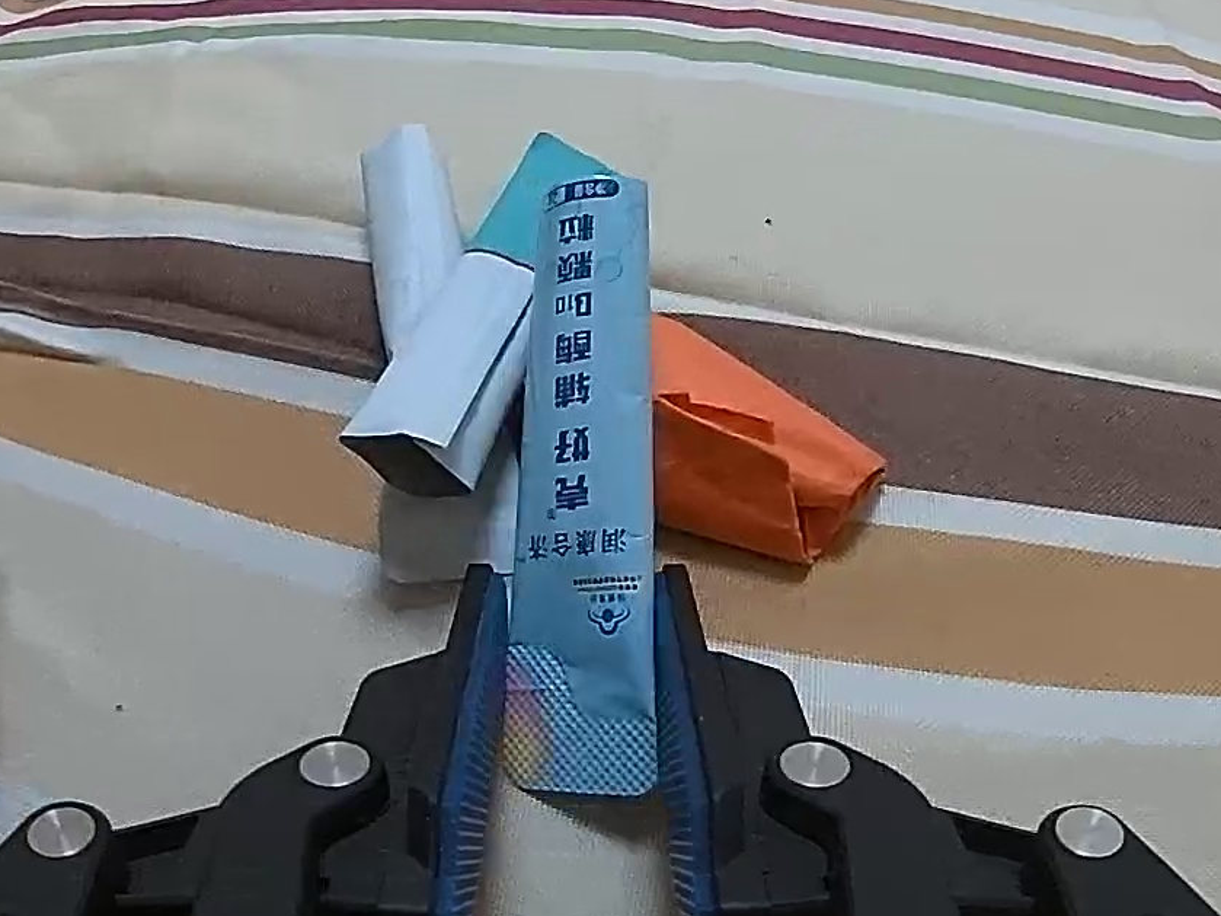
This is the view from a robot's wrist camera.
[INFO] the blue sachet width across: 0.7 in
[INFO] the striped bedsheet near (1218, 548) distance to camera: 4.9 in
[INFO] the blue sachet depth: 4.4 in
